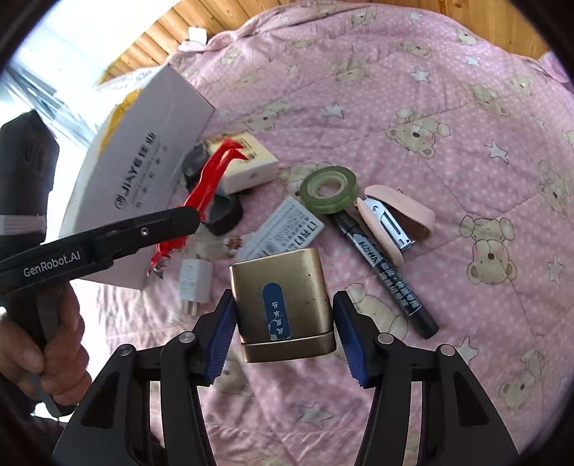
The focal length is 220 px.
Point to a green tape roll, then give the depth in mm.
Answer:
(328, 190), 186 mm

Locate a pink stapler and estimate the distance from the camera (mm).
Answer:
[395,222], 143 mm

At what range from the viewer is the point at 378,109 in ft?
0.62

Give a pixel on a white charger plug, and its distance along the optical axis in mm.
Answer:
[196,283], 197 mm

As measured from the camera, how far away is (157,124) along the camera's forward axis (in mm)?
227

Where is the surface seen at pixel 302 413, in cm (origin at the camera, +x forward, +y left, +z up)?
(14.0, -1.5, -14.7)

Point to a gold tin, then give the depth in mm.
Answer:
[283, 301], 100 mm

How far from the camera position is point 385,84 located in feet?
0.63

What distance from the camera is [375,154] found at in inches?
7.01

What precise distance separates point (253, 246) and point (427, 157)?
6.78 inches

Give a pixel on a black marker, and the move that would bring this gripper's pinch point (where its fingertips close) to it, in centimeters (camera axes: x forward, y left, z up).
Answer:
[387,272], offset (1.3, -7.1, 1.1)

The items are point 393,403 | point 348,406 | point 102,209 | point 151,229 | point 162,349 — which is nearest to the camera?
point 393,403

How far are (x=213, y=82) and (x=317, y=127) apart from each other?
0.962 ft

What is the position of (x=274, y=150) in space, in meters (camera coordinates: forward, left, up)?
(0.227, 0.011, 0.095)

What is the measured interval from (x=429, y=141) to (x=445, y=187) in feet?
0.17

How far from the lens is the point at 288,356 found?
9.6 centimetres

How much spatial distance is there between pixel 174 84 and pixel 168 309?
0.30 metres

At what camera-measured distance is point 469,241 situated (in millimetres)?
128

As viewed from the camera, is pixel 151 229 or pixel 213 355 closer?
pixel 213 355

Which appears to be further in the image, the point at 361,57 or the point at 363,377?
the point at 361,57

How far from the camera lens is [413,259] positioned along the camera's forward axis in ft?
0.48

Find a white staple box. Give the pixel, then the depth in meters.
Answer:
(283, 229), 0.173 meters

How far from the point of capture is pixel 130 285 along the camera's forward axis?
9.54 inches
